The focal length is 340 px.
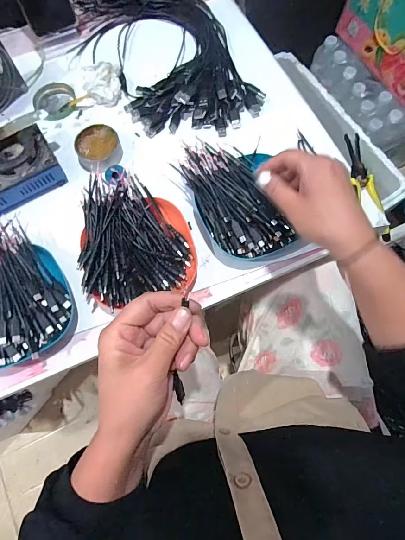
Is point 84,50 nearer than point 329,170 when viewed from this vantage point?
No

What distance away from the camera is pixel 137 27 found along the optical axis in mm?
558

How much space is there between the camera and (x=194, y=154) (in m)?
0.435

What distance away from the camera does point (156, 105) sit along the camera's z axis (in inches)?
19.96

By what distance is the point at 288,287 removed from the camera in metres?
0.484

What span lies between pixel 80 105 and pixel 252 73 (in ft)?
0.908

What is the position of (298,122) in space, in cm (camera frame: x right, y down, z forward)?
(14.4, -22.2, 50.5)

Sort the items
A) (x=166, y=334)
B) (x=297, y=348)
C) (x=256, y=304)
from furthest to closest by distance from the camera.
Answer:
1. (x=256, y=304)
2. (x=297, y=348)
3. (x=166, y=334)

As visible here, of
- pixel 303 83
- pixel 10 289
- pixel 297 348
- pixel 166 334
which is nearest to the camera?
pixel 166 334

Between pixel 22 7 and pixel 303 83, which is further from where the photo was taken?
pixel 303 83

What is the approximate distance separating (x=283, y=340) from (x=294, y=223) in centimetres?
22.4

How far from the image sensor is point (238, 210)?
0.410m

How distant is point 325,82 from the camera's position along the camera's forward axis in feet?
3.078

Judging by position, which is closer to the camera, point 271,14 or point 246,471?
point 246,471

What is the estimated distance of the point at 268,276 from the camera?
0.438 metres

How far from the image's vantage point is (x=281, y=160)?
0.341m

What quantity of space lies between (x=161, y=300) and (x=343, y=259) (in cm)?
16.6

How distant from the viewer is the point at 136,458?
0.896 feet

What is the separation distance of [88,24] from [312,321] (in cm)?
61.6

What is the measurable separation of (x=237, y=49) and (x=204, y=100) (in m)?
0.138

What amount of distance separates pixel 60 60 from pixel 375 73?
2.495ft

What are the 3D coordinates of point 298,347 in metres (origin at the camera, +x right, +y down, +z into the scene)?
(0.134, 0.109, 0.478)

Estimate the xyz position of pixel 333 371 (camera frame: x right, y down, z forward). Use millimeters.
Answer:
(178, 137, 464)
